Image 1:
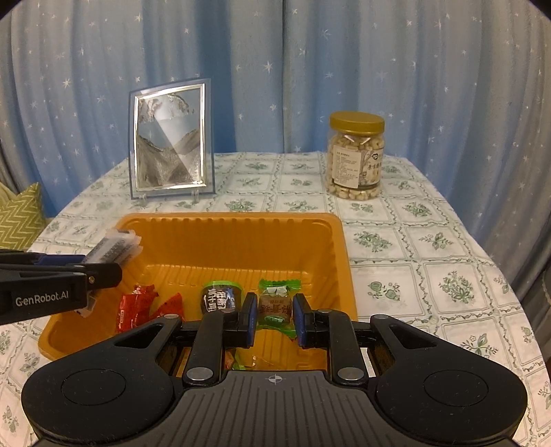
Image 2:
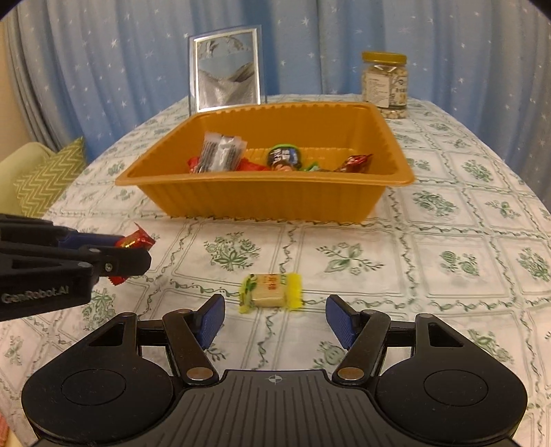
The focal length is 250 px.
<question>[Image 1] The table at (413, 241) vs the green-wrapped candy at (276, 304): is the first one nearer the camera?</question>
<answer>No.</answer>
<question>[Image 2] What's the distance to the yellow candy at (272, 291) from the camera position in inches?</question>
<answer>About 6.8 inches.</answer>
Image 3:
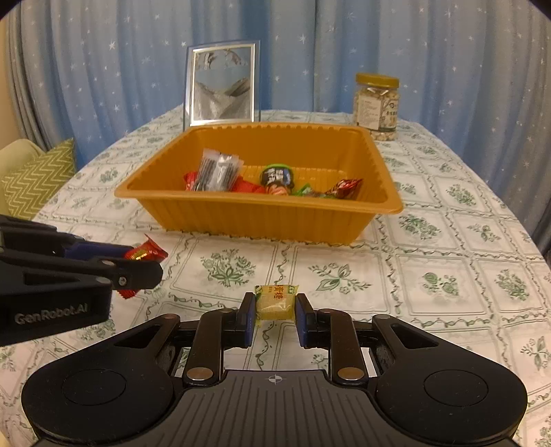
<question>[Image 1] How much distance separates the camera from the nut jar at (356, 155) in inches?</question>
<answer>14.9 inches from the camera.</answer>
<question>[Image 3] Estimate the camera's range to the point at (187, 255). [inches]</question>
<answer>About 9.5 inches.</answer>
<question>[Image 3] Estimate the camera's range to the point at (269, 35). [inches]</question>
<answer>I'd estimate 23.5 inches.</answer>
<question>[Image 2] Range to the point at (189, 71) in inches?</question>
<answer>The depth is 18.3 inches.</answer>
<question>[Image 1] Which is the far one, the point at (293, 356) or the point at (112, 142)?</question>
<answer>The farther one is the point at (112, 142).</answer>
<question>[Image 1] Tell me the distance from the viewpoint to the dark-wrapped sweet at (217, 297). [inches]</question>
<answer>9.8 inches from the camera.</answer>
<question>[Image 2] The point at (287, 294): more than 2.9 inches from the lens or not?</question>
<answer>Yes.</answer>
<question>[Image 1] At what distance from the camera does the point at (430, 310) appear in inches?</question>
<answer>9.4 inches, roughly.</answer>
